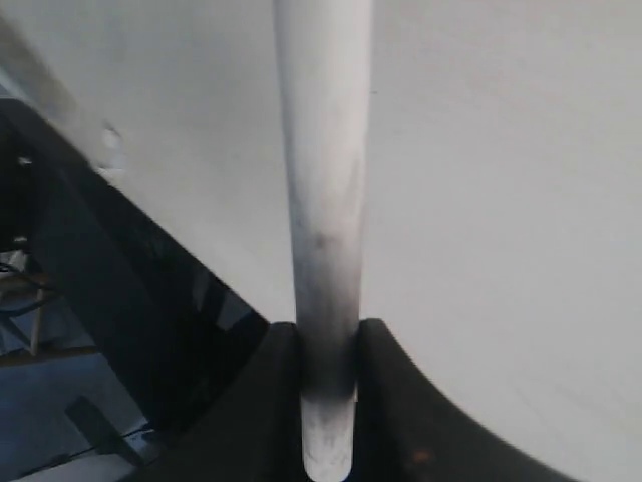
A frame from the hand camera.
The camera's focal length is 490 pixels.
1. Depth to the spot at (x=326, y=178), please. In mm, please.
88 millimetres
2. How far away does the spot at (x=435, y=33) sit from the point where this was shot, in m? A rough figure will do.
0.19 metres
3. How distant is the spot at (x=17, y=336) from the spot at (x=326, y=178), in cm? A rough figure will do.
229 centimetres
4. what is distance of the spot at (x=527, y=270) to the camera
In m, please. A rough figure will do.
0.19 metres
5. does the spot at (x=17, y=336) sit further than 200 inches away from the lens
No
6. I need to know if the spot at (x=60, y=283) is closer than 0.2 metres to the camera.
No
